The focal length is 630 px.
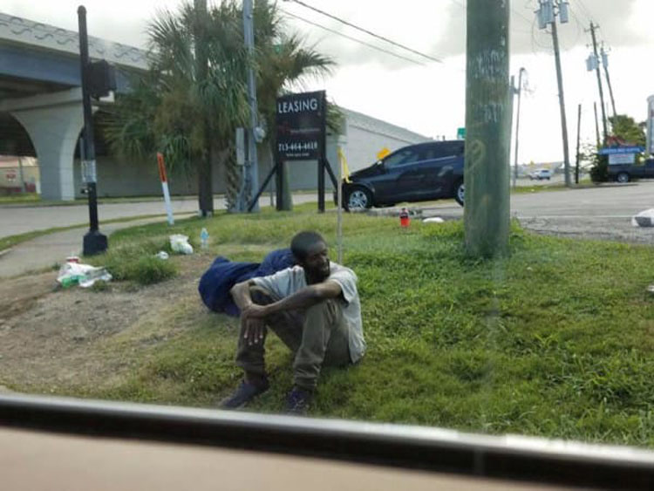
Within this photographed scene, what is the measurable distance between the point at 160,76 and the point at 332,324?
517 inches

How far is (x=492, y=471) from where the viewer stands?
4.94ft

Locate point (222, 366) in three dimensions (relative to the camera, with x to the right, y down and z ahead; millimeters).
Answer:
(-721, 838, 4379)

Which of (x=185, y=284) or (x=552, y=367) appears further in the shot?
(x=185, y=284)

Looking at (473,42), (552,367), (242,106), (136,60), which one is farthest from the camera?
(136,60)

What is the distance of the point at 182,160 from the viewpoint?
48.9 feet

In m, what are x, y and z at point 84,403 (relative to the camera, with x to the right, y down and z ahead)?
(-0.74, 0.48, 1.94)

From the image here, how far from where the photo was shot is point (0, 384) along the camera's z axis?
14.5 ft

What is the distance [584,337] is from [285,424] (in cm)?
268

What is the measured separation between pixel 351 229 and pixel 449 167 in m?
5.39

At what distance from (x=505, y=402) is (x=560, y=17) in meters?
9.57

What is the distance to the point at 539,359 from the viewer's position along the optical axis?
3.65 meters

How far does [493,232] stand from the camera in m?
5.56

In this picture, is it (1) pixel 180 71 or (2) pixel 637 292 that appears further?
(1) pixel 180 71

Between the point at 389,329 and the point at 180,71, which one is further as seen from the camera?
the point at 180,71

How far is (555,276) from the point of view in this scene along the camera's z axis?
194 inches

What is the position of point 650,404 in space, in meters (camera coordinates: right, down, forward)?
(1.57, 0.77, 3.09)

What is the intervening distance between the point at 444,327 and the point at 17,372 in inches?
123

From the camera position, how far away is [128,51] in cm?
2822

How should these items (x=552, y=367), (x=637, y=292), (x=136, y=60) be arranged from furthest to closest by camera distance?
(x=136, y=60)
(x=637, y=292)
(x=552, y=367)

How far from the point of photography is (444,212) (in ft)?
38.2

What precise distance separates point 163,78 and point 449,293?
12.4 meters

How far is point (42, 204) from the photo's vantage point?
28.9 m
